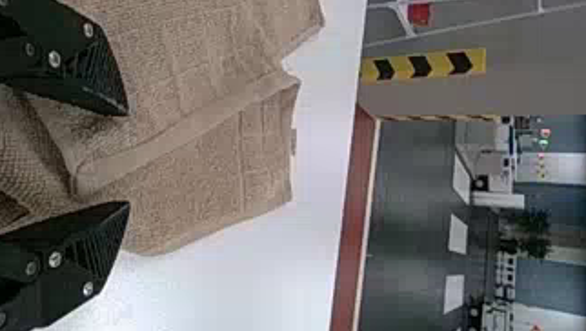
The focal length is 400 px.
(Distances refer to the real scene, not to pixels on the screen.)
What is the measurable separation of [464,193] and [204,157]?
7803mm

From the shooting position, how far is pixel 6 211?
7.24 inches

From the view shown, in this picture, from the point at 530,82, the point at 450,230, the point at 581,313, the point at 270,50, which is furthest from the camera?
the point at 581,313

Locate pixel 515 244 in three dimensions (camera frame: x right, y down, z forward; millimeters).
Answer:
(6910, 2460, 12789)

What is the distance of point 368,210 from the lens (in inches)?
117.85

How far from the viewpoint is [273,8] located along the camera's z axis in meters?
0.326

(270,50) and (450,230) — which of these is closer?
(270,50)

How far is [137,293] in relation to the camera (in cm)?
24.2

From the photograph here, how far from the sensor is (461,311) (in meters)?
7.173

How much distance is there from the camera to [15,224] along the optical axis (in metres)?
0.186

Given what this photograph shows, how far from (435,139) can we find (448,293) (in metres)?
2.547

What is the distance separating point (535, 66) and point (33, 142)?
2136 mm

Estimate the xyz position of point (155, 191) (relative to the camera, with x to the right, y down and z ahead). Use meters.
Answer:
(-0.088, 0.017, 0.248)

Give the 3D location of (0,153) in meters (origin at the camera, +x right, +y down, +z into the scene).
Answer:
(-0.136, -0.005, 0.173)

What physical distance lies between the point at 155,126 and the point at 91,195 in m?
0.057

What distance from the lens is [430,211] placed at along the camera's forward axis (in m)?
4.906

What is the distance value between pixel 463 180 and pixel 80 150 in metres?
7.529

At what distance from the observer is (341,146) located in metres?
0.476

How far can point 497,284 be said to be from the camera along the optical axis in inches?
506.41

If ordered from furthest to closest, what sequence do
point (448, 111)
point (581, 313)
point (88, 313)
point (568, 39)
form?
point (581, 313)
point (448, 111)
point (568, 39)
point (88, 313)

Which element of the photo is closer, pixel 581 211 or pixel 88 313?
pixel 88 313

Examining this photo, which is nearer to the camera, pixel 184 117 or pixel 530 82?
pixel 184 117

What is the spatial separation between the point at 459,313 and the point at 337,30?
7.666 metres
